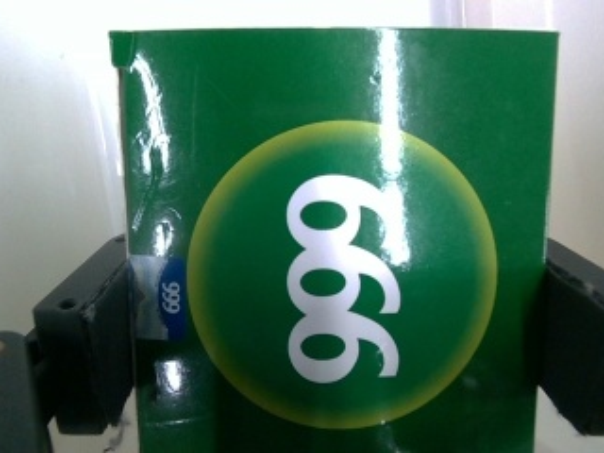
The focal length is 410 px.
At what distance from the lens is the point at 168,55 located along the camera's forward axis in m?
0.068

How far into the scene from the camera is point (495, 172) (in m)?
0.073

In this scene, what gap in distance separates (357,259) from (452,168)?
2.3 cm

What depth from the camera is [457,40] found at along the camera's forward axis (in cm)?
6.9

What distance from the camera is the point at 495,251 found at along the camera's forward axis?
75 mm

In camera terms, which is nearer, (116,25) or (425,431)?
(425,431)

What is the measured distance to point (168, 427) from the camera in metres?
0.076

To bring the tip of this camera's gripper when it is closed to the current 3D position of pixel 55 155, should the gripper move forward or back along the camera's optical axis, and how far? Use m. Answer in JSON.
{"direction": "forward", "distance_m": 0.044}

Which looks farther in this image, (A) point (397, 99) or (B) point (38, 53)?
(B) point (38, 53)

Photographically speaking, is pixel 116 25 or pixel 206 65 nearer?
pixel 206 65

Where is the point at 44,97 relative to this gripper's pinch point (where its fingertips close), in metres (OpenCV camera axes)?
(-0.105, -0.056, 0.041)

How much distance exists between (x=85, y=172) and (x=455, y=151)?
142 millimetres

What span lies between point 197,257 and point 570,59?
0.624 ft

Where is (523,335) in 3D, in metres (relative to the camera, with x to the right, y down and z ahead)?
(0.042, 0.020, 0.078)

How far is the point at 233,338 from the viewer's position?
0.074 metres

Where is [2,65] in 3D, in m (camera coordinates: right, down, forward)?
(-0.113, -0.061, 0.150)

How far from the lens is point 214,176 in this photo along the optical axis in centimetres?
7.0

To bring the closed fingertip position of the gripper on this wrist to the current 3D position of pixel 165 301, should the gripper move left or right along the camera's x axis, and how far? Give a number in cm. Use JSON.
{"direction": "left", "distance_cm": 3.1}

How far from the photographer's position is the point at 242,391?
0.247 ft

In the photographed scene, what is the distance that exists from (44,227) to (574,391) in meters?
0.176

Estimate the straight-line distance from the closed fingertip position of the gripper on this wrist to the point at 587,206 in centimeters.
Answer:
14.7

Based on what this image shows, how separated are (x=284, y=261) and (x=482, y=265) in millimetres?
36

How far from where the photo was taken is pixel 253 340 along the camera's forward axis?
7.4 cm

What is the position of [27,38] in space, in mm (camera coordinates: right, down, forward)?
(-103, -71, 150)

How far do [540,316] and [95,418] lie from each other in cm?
8.2
